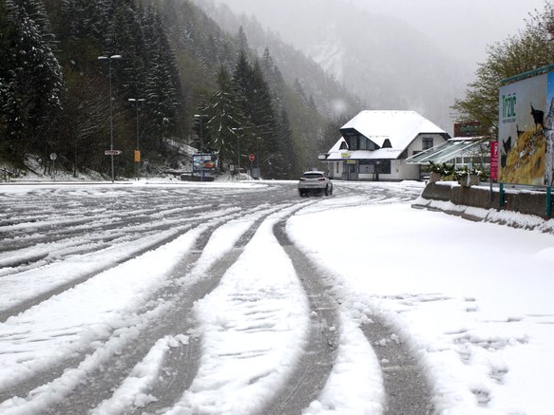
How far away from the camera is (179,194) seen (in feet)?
106

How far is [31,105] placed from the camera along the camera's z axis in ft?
173

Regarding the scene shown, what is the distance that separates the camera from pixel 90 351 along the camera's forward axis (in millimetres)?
4439

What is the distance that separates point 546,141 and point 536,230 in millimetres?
1790

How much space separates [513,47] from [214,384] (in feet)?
74.5

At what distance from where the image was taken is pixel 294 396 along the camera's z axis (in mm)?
3628

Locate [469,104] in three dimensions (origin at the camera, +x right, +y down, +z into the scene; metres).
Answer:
(8.14, -4.33, 22.77)

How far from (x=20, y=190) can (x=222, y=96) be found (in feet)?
161

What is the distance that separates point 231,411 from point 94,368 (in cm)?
134

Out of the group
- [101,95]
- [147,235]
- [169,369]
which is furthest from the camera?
[101,95]

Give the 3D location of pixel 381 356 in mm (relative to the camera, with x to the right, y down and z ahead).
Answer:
(853, 1219, 4387)

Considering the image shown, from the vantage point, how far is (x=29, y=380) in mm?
3840

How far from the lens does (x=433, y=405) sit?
11.4 ft

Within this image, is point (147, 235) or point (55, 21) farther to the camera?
point (55, 21)

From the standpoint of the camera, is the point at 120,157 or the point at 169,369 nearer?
the point at 169,369

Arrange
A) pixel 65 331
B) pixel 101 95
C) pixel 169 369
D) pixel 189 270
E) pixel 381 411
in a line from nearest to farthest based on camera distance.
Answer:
pixel 381 411, pixel 169 369, pixel 65 331, pixel 189 270, pixel 101 95

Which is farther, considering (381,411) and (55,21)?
(55,21)

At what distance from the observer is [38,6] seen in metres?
60.8

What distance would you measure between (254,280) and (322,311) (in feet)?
5.69

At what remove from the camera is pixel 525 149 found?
11.7 metres

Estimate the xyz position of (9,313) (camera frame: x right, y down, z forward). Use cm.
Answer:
(-282, 113, 559)

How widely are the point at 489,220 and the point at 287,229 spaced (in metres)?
5.05

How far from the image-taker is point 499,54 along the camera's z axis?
2308cm
